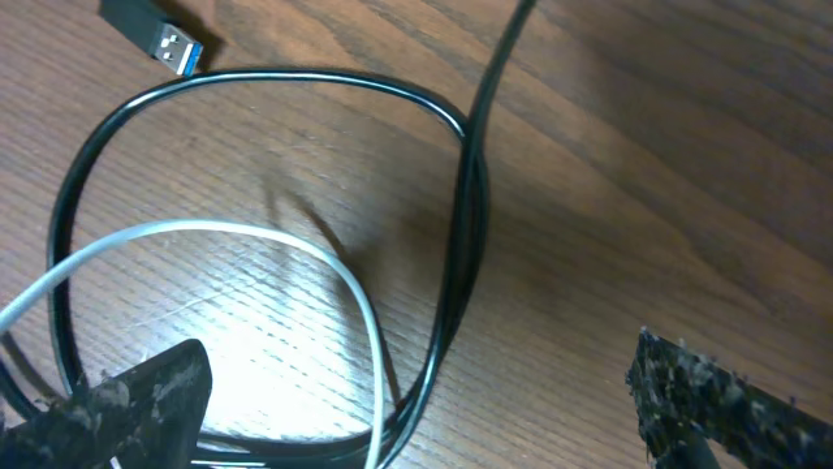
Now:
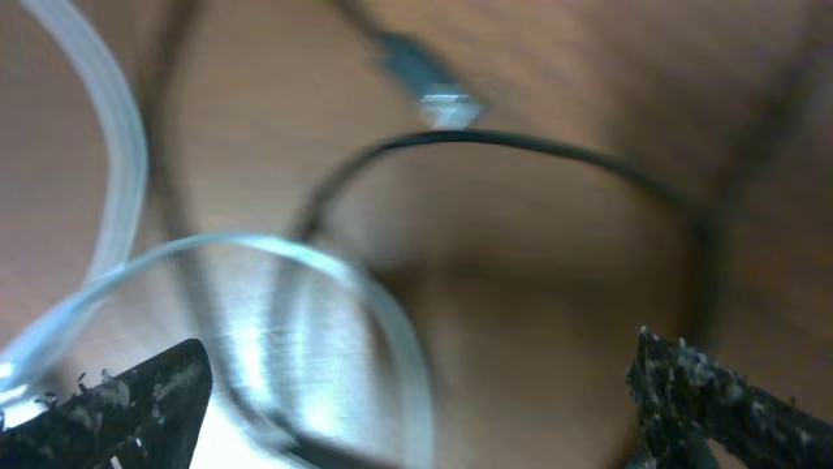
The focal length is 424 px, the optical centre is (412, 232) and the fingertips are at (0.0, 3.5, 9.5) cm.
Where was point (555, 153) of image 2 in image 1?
[302, 78]
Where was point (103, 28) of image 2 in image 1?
out of view
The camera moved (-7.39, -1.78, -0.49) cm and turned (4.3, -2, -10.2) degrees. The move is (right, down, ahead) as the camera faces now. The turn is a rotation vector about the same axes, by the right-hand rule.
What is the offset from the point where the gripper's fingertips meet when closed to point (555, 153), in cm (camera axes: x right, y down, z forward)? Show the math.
Same point in image 1: (302, 78)
Lens distortion: small
Without the rotation = (302, 78) rotated by (-4.3, 2, 10.2) degrees = (345, 99)
Parallax in x = 345 - 555 = -210 px
Pixels from centre = 345 - 412 = -67 px
Depth = (focal length · move right - pixels from centre · move ahead) / parallax = (424 · (-7.39) - (-67) · (-0.49)) / (-210) = (-3133.36 - 32.83) / (-210) = -3166.19 / (-210) = 15.1 cm
Right of the camera = (x - centre x) · depth / focal length = (555 - 412) · 15.1 / 424 = 5.1 cm
Down from the camera = (y - centre y) · depth / focal length = (153 - 232) · 15.1 / 424 = -2.8 cm
Offset = (right, down, depth) - fingertips = (5.1, -2.8, 15.1) - (0.0, 3.5, 9.5) = (5.1, -6.3, 5.6) cm
Would the fingertips close on that exact spot? no
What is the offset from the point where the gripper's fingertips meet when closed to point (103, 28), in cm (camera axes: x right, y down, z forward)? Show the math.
Same point in image 1: out of view, so can't triangulate
Depth by eye ≈ 17.1 cm
Right of the camera ≈ -12.6 cm
Down from the camera ≈ -8.4 cm
Offset = (right, down, depth) - fingertips = (-12.6, -8.4, 17.1) - (0.0, 3.5, 9.5) = (-12.6, -11.9, 7.6) cm
Would the fingertips close on that exact spot? no
